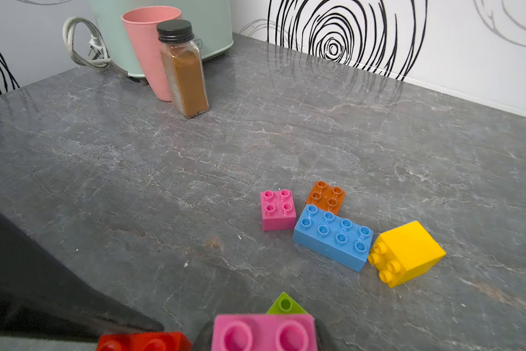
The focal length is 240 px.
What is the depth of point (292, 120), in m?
0.35
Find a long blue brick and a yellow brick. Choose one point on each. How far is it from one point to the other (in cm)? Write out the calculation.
Long blue brick: at (325, 232), depth ≈ 21.0 cm
Yellow brick: at (406, 251), depth ≈ 18.6 cm
Gap in the image plane ≈ 5.8 cm
Depth gap = 21.0 - 18.6 = 2.4 cm
Straight-line distance = √(gap in the image plane² + depth gap²) = √(5.8² + 2.4²) = 6.3 cm
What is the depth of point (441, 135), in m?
0.33
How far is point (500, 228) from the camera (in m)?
0.24
